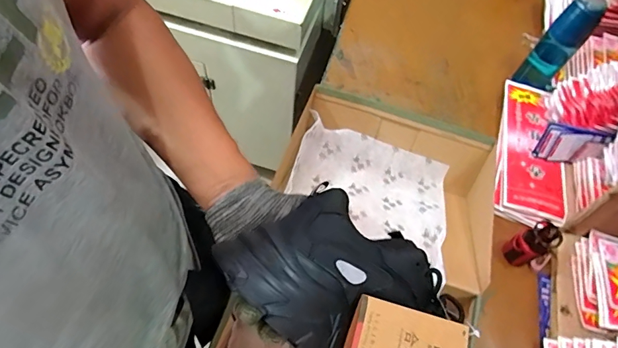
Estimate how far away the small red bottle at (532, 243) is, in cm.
68.7
